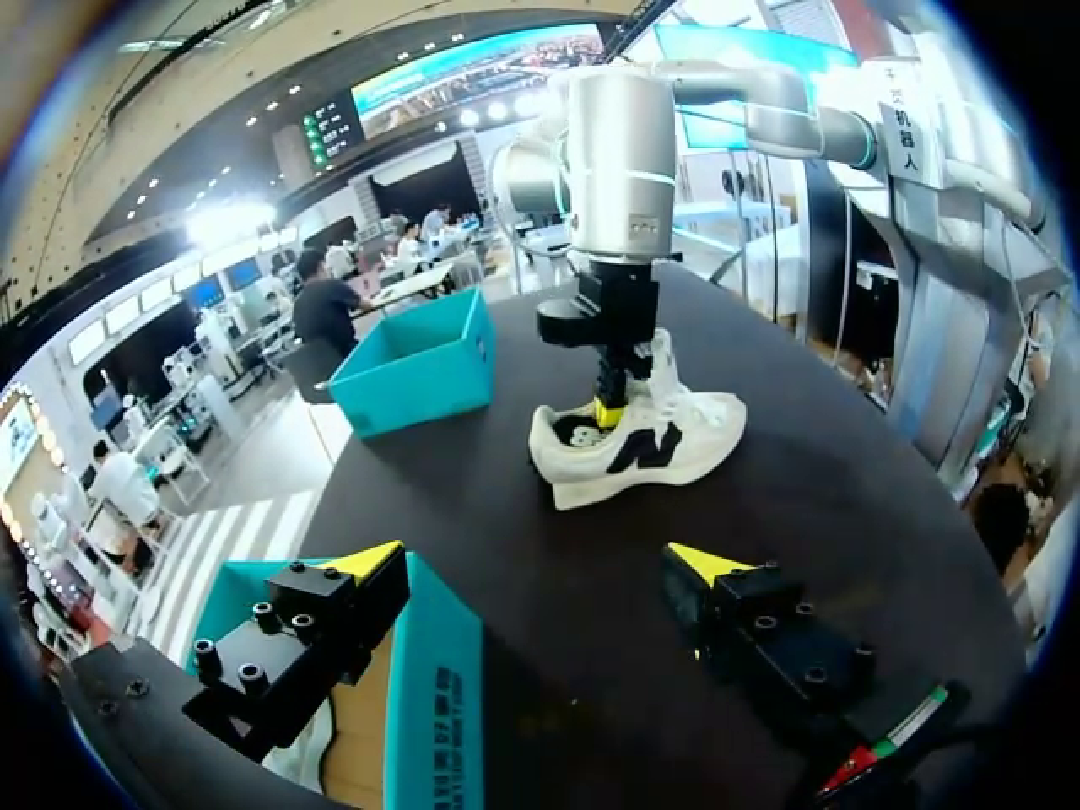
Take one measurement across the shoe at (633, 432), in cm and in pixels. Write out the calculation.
Actual size ≈ 21.1 cm
Edge pixels: (552, 486), (698, 391)
Size in pixels = √((698 - 552)² + (486 - 391)²) = 174 px
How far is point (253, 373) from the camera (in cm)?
436.1
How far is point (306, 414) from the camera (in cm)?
289.3
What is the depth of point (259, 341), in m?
4.193
